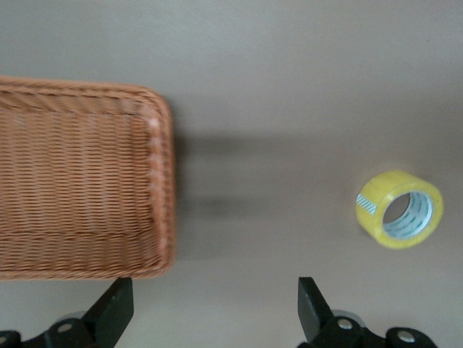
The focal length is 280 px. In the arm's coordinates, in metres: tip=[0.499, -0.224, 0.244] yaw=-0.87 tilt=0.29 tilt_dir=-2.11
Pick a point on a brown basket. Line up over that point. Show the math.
Brown basket: at (87, 151)
Where the gripper would land: (208, 161)
Gap right in the picture: about -0.155 m
Gap up in the picture: about 0.022 m
Picture right, in the arm's axes = (cos(yaw), sin(yaw)) = (cos(-0.87), sin(-0.87)) = (0.645, -0.764)
Picture up, in the arm's axes = (-sin(yaw), cos(yaw)) = (0.764, 0.645)
Move = gap right * picture right + gap up * picture up = -0.155 * (0.645, -0.764) + 0.022 * (0.764, 0.645) = (-0.083, 0.133) m
Goal = tip + move = (0.499, -0.224) + (-0.083, 0.133) = (0.416, -0.091) m
Distance to move = sqrt((-0.083)^2 + 0.133^2) = 0.157 m
Lined up already (within 0.02 m)? 0.157 >= 0.02, so no
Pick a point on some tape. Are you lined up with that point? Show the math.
Tape: at (418, 221)
Where the gripper would land: (208, 161)
Gap right in the picture: about 0.310 m
Gap up in the picture: about -0.102 m
Picture right, in the arm's axes = (cos(yaw), sin(yaw)) = (cos(-0.87), sin(-0.87)) = (0.645, -0.764)
Picture up, in the arm's axes = (-sin(yaw), cos(yaw)) = (0.764, 0.645)
Move = gap right * picture right + gap up * picture up = 0.310 * (0.645, -0.764) + (-0.102) * (0.764, 0.645) = (0.122, -0.303) m
Goal = tip + move = (0.499, -0.224) + (0.122, -0.303) = (0.621, -0.527) m
Distance to move = sqrt(0.122^2 + (-0.303)^2) = 0.327 m
Lined up (within 0.02 m)? 0.327 >= 0.02, so no
